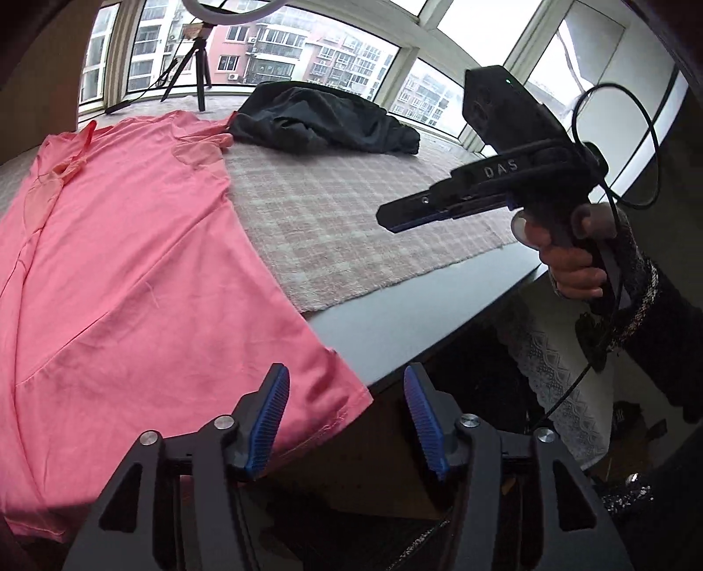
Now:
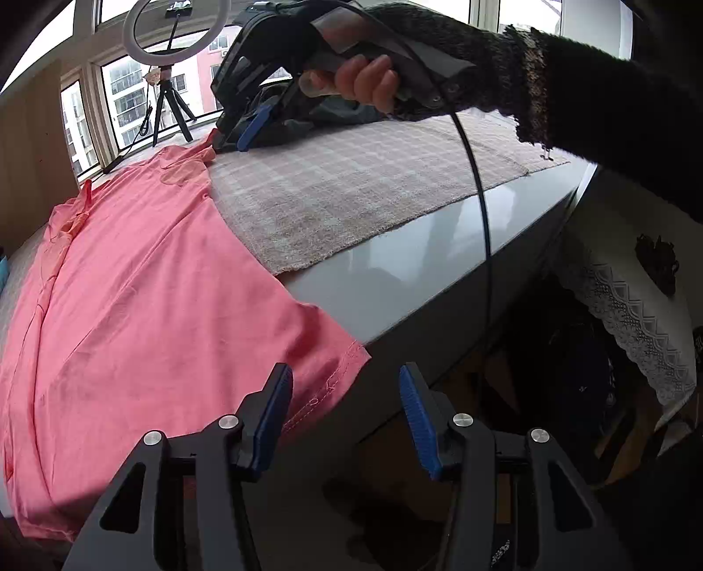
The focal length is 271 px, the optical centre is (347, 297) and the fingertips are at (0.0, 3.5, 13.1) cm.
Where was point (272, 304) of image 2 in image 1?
[301, 343]
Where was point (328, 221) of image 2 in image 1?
[341, 265]
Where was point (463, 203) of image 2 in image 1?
[446, 270]
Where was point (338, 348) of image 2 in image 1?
[349, 388]
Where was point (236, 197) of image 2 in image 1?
[255, 207]
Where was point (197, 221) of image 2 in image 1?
[219, 226]
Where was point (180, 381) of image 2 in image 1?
[211, 399]
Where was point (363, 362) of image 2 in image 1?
[368, 404]
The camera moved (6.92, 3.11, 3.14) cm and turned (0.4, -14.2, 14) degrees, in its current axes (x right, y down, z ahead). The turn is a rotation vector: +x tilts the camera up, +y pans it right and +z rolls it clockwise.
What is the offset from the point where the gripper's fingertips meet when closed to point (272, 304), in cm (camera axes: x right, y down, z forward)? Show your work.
Match in image 1: (301, 343)
Lens distortion: small
Corrected for the turn = (301, 343) rotated by (-0.4, 14.2, -14) degrees = (381, 346)
Shift in x = 381 - 272 = 109 px
Pixels from centre = 381 - 347 = 34 px
Depth = (focal length × move right - pixels from centre × move ahead) / shift = (271 × 6.92 - 34 × 3.14) / 109 = (1875.32 - 106.76) / 109 = 1768.56 / 109 = 16.2 cm
Right of the camera = (x - centre x) × depth / focal length = (272 - 347) × 16.2 / 271 = -4.5 cm
Down from the camera = (y - centre y) × depth / focal length = (304 - 297) × 16.2 / 271 = 0.4 cm
From the fingertips = (right, down, depth) - fingertips = (-4.5, 0.4, 16.2) - (0.0, 3.5, 13.1) = (-4.5, -3.1, 3.1) cm
Would the fingertips close on that exact spot? no
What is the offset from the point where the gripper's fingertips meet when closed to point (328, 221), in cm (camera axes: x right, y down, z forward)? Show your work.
Match in image 1: (341, 265)
Lens distortion: small
Corrected for the turn = (341, 265) rotated by (-0.4, 14.2, -14) degrees = (401, 260)
Shift in x = 401 - 328 = 73 px
Pixels from centre = 401 - 347 = 54 px
Depth = (focal length × move right - pixels from centre × move ahead) / shift = (271 × 6.92 - 54 × 3.14) / 73 = (1875.32 - 169.56) / 73 = 1705.76 / 73 = 23.4 cm
Right of the camera ≈ -1.7 cm
Down from the camera ≈ -6.8 cm
From the fingertips = (right, down, depth) - fingertips = (-1.7, -6.8, 23.4) - (0.0, 3.5, 13.1) = (-1.7, -10.3, 10.3) cm
Would the fingertips close on that exact spot? no
